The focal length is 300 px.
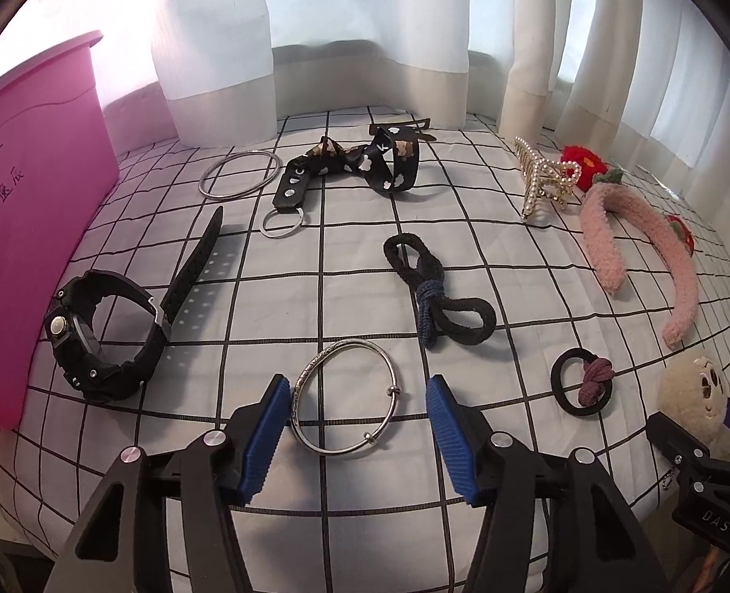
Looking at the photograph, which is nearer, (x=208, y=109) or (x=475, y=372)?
(x=475, y=372)

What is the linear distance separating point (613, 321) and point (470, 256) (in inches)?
4.41

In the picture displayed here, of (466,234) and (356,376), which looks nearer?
(356,376)

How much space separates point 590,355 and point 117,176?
1.496ft

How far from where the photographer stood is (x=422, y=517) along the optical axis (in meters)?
0.094

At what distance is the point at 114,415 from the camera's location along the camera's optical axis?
10.8 centimetres

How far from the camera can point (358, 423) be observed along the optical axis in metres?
0.118

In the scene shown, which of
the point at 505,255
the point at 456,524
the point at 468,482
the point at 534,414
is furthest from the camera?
the point at 505,255

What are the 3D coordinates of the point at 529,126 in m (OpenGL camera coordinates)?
(0.181, 0.187, -0.253)

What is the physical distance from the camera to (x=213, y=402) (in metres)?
0.119

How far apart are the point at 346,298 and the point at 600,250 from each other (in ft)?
0.604

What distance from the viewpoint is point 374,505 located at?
0.319 feet

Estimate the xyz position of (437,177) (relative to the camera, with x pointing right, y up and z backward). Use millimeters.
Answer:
(57, 93, -218)

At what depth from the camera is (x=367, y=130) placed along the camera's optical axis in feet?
0.882

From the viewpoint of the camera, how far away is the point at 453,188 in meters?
0.211

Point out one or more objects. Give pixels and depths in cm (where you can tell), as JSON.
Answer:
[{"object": "pink bin", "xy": [26, 214]}, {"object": "silver bangle", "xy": [343, 403]}, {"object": "purple knot", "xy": [595, 374], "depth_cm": 11.5}, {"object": "black watch", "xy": [109, 331], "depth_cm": 13.6}, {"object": "grid-print cloth", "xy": [279, 292], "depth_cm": 15.5}, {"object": "knotted black hair tie", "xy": [436, 292]}]

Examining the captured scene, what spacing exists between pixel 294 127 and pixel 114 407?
299mm

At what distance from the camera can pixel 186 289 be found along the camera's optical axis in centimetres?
14.8
